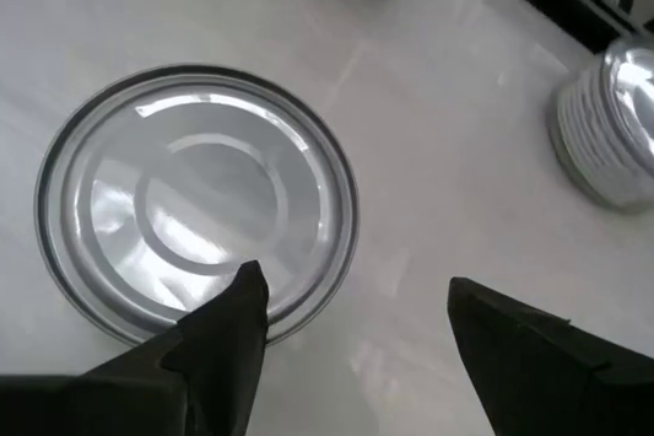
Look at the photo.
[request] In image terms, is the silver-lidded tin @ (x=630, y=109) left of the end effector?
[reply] No.
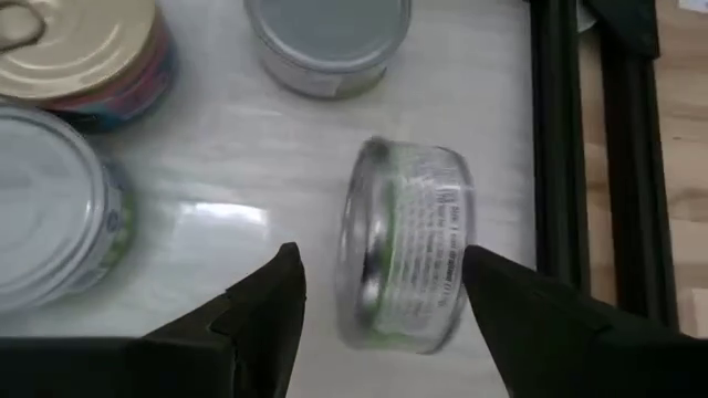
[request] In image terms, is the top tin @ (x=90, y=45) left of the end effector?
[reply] Yes.
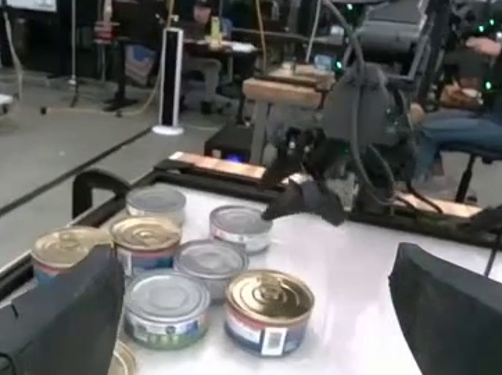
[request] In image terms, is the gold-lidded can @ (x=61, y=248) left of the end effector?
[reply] Yes.
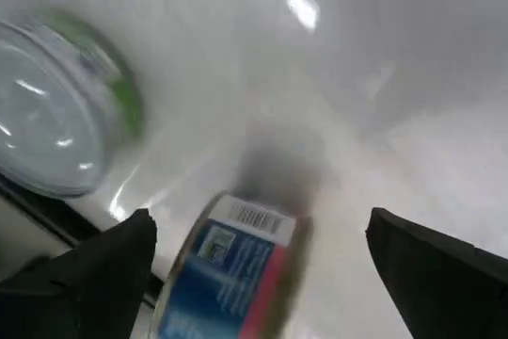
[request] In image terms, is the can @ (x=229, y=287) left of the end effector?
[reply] Yes.
